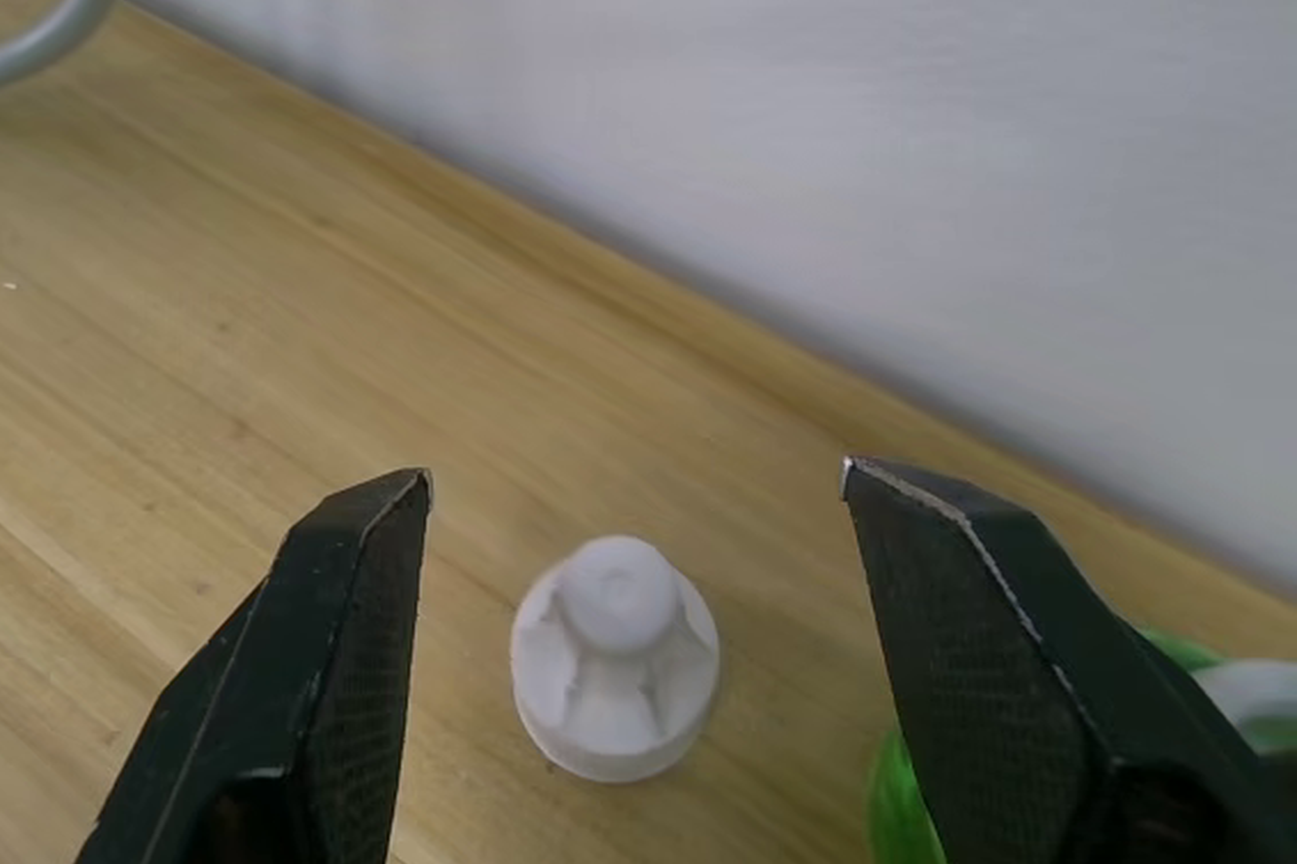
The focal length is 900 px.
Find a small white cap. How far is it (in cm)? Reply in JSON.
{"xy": [617, 658], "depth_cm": 13.9}
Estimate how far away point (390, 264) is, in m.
0.220
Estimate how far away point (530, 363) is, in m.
0.206
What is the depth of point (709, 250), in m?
0.237
